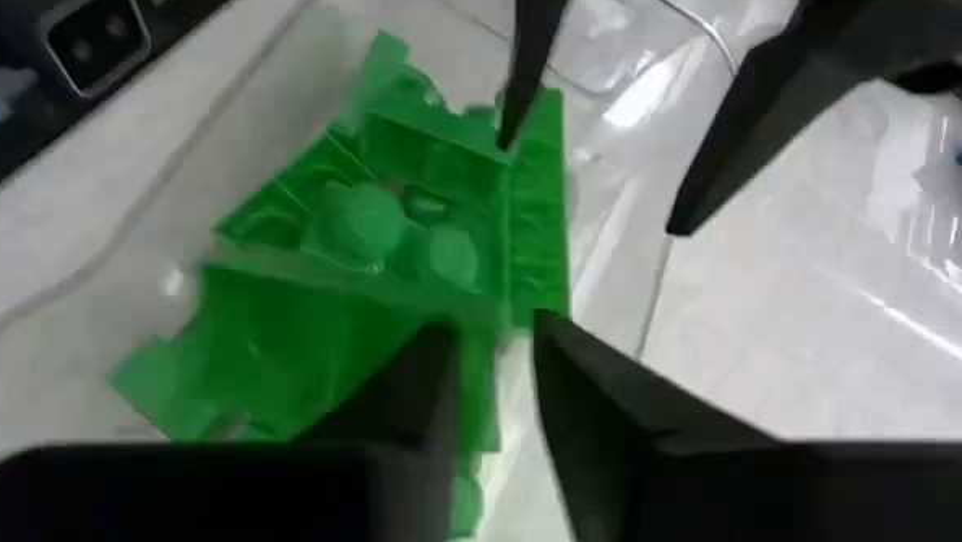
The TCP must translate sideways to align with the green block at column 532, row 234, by 2.9 cm to the right.
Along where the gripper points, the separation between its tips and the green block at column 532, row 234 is 12.7 cm.
